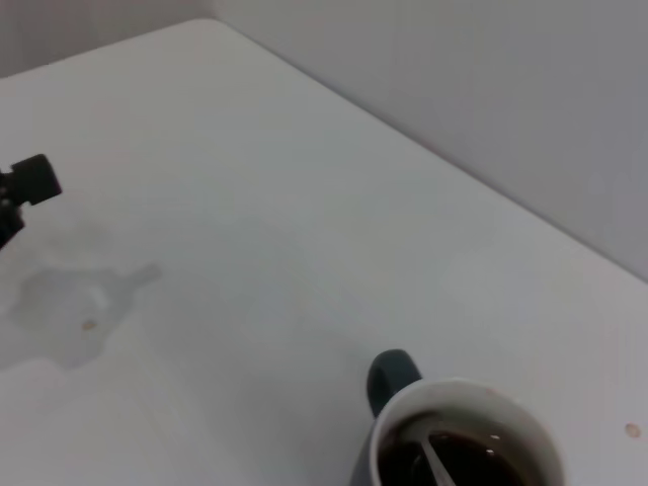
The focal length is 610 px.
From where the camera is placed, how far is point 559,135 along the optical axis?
1.402 ft

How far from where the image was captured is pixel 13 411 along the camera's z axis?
34.3 centimetres

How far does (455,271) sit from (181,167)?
237 millimetres

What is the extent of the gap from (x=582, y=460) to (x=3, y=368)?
334 millimetres

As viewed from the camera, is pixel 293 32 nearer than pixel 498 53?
No

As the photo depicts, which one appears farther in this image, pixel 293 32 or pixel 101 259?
pixel 293 32

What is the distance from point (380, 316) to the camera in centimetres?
40.3

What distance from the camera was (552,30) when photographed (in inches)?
15.59

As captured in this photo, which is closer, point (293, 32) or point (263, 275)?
point (263, 275)

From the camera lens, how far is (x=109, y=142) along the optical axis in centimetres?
52.6

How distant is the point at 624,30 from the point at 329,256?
23.1 centimetres

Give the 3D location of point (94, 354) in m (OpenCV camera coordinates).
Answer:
(-0.142, 0.067, 0.372)

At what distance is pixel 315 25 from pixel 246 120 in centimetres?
11.4

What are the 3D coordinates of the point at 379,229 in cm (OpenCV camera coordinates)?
(3.6, -1.1, 46.2)

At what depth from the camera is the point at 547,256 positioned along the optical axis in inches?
17.68

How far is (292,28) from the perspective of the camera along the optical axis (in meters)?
0.609

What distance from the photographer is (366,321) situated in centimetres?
39.9
